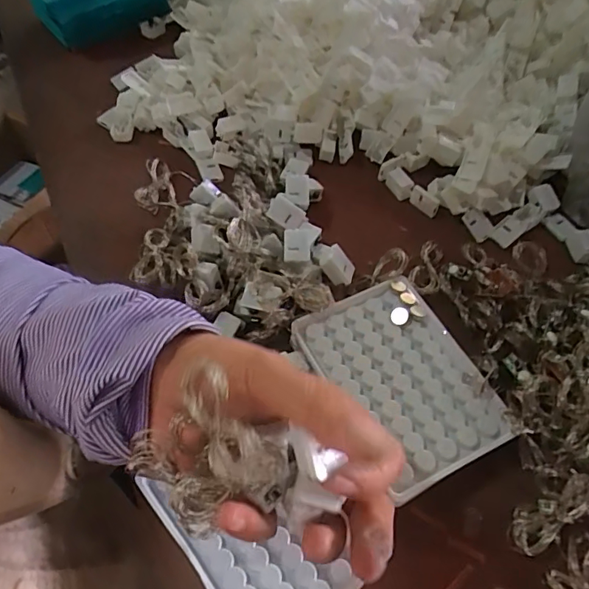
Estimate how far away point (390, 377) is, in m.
0.312
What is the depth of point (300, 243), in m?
0.354
